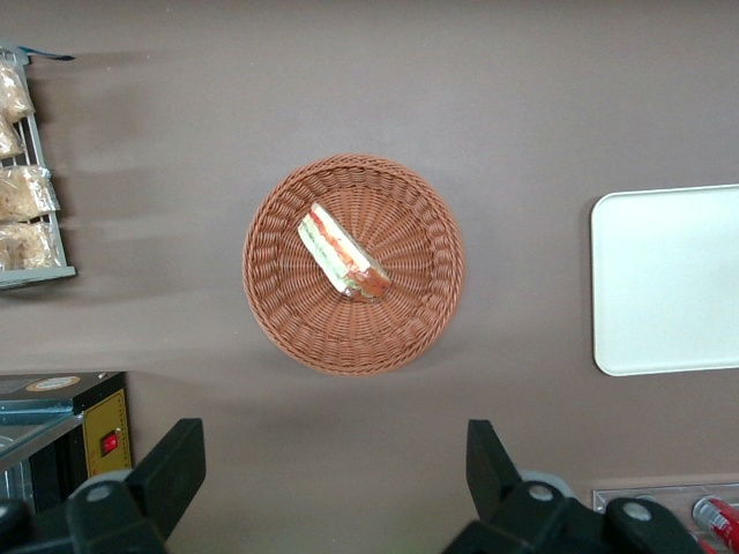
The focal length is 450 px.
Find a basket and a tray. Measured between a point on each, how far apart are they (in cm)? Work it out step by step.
Basket: at (277, 313), depth ≈ 62.4 cm
Tray: at (670, 282), depth ≈ 64.3 cm
Gap across the image ≈ 56.4 cm
Depth gap = 64.3 - 62.4 = 1.9 cm
Straight-line distance = √(gap across the image² + depth gap²) = √(56.4² + 1.9²) = 56.4 cm
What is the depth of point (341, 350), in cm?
62.7
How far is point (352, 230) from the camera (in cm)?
62.8
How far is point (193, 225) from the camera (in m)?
0.64
